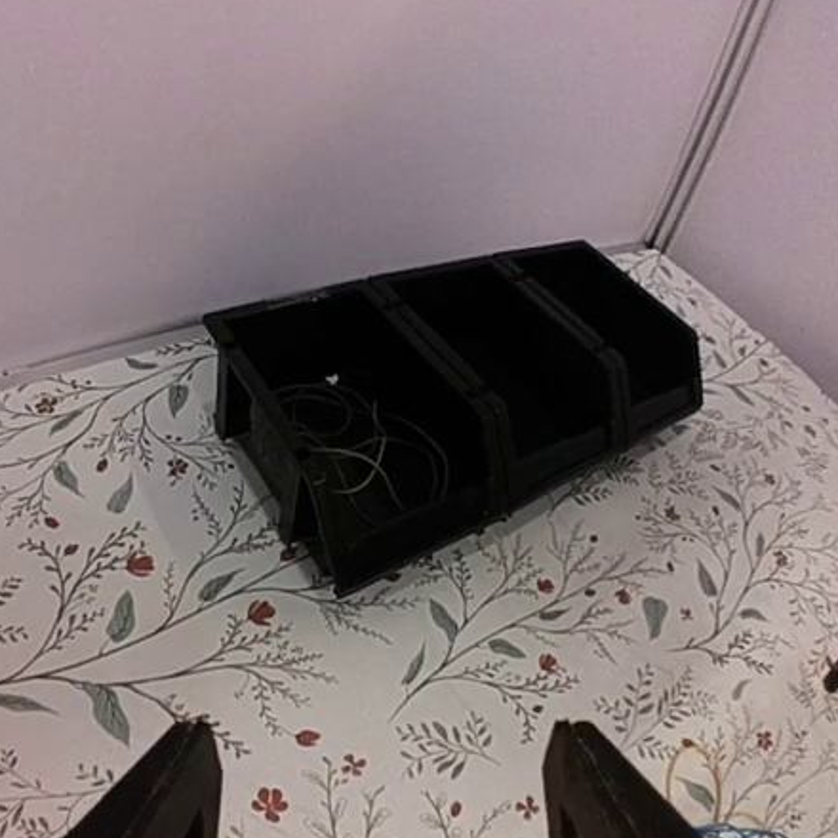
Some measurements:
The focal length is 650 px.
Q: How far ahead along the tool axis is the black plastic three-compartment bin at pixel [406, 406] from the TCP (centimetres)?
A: 33.3 cm
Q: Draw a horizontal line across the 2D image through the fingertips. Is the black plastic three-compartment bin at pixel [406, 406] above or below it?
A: above
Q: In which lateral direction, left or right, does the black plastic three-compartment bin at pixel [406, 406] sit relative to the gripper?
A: right
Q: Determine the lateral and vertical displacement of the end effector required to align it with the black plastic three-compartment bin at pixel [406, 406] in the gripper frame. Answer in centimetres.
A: right by 1.6 cm, then down by 8.7 cm
